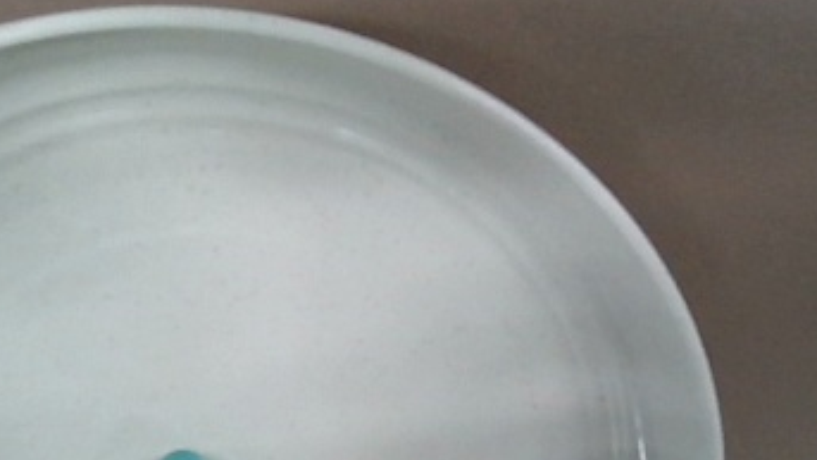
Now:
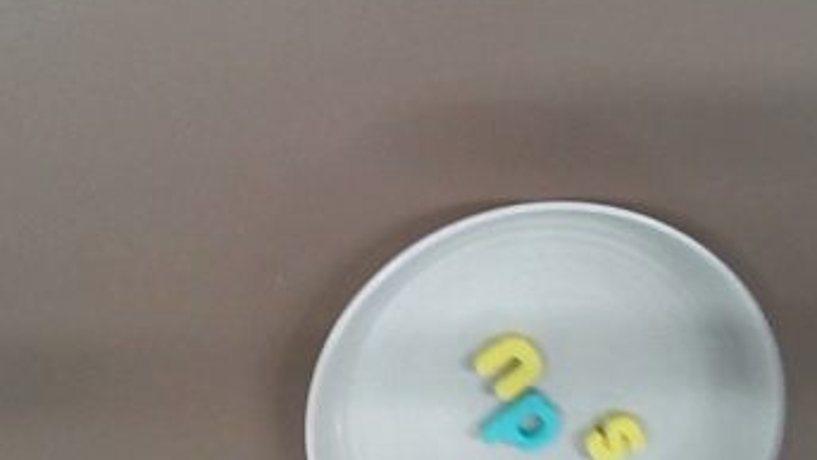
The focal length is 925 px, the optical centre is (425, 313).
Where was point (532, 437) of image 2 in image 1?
out of view
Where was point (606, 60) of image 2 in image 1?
out of view
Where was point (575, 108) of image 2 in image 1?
out of view
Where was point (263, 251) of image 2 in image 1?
out of view
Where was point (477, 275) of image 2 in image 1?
out of view
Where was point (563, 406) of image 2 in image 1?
out of view
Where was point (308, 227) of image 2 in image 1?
out of view
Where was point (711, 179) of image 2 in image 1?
out of view
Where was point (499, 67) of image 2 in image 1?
out of view
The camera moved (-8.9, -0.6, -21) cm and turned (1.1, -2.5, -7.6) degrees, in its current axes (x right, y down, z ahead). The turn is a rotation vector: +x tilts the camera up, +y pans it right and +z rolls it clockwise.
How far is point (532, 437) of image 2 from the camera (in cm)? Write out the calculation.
Match in image 1: out of view, so can't triangulate
Estimated depth ≈ 39.7 cm
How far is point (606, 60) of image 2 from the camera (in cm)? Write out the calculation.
Match in image 1: out of view, so can't triangulate
Estimated depth ≈ 35.5 cm
